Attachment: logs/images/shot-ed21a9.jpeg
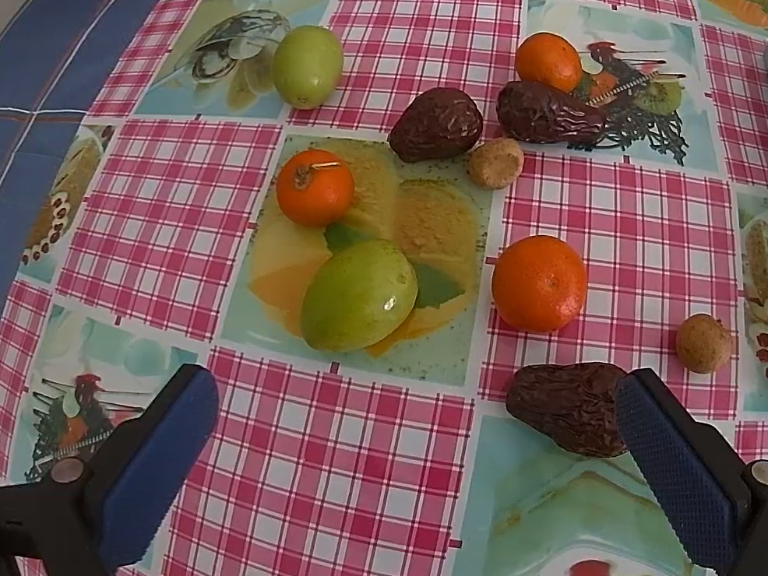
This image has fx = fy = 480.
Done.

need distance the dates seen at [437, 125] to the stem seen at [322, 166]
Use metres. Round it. roughly 0.05 meters
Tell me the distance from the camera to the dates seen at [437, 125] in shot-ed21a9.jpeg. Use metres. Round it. Around 0.21 meters.
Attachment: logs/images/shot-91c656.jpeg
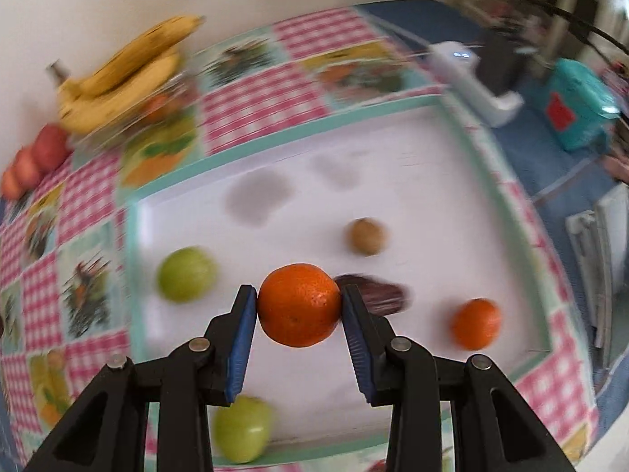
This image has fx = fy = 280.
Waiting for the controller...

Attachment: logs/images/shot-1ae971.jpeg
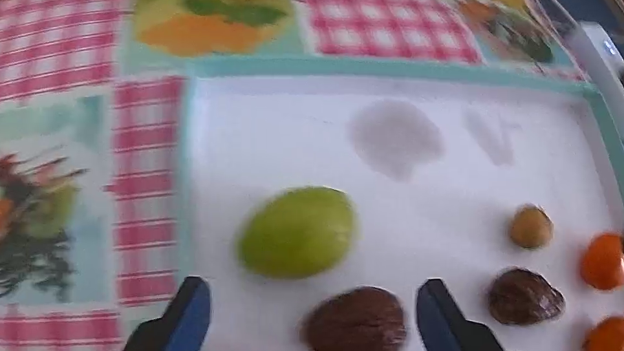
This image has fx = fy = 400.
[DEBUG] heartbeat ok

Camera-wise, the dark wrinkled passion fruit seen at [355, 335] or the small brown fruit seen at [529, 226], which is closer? The dark wrinkled passion fruit, it seems.
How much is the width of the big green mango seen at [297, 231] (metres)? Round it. About 0.05 meters.
